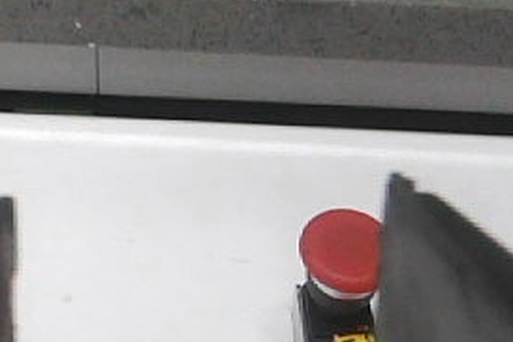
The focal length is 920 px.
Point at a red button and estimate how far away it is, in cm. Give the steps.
Position in the image: (339, 241)
Endpoints: (337, 289), (341, 208)
Size in the image = √((341 − 337)² + (289 − 208)²) = 81 px
Actual size ≈ 3.5 cm
Depth = focal length × actual size / size in the image = 920 × 3.5 / 81 = 39.8 cm
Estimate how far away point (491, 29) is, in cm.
46.2
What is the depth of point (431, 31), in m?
0.46
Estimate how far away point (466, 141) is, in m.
0.52
